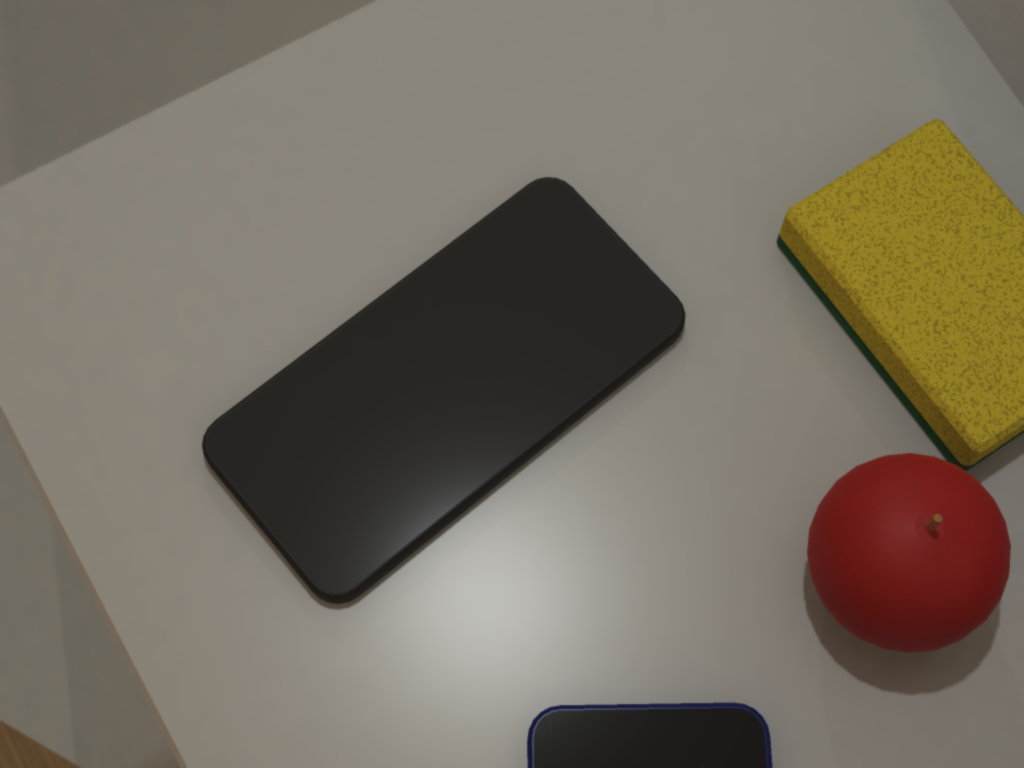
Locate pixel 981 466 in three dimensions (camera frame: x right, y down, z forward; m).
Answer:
(0.157, 0.028, 0.562)

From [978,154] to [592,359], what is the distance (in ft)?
0.54

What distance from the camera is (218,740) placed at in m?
0.53

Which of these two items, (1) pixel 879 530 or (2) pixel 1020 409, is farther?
(2) pixel 1020 409

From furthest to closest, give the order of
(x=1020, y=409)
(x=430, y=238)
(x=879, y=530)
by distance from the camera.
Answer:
(x=430, y=238) > (x=1020, y=409) > (x=879, y=530)

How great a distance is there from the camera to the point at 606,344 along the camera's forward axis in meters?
0.57

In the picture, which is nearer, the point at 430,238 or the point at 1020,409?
the point at 1020,409

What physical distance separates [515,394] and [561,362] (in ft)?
0.06

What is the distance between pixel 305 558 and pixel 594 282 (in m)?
0.14

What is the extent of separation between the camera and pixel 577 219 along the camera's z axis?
58.4 cm

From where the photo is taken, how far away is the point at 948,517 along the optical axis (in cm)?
49.7

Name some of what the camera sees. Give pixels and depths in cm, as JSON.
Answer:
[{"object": "phone", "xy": [442, 388], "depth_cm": 56.2}]

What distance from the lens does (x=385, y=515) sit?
0.55m

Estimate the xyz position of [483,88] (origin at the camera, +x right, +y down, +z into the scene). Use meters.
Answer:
(-0.010, -0.108, 0.612)

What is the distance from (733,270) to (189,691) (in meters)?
0.23

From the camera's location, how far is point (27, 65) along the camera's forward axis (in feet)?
5.54

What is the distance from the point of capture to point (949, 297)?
557 millimetres

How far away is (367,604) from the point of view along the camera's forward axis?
0.54m
